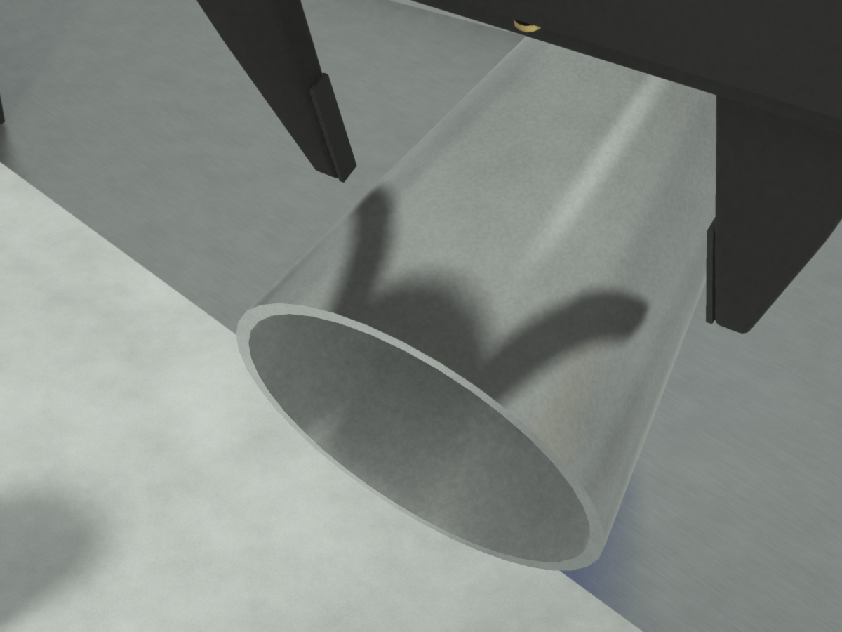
I need to know: is the cup at 508,300 over 0.2 metres from the camera? Return JSON.

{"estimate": true}

Estimate the camera's range to the surface at 146,194. (in m) Return JSON.

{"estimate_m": 2.40}

what is distance of the surface at 313,31 to the camera
(in m) Return JSON.

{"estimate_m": 2.99}

Which is more close to camera, the surface at 34,485 or the surface at 472,80? Return JSON.

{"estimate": "surface at 34,485"}

Measure the straight-line distance from the surface at 353,437 to the cup at 508,300. (in m) Return JSON.

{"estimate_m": 0.08}

How much extra depth does the surface at 674,507 have over the surface at 353,437, in m? Return JSON.

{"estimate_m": 1.45}

How far is the surface at 841,277 from me, looking through this camera, in m? Return JSON.

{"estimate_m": 2.21}

I need the actual distance from the surface at 313,31 to the surface at 674,507, not the on-screen one. (in m) Return JSON.

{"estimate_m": 1.61}

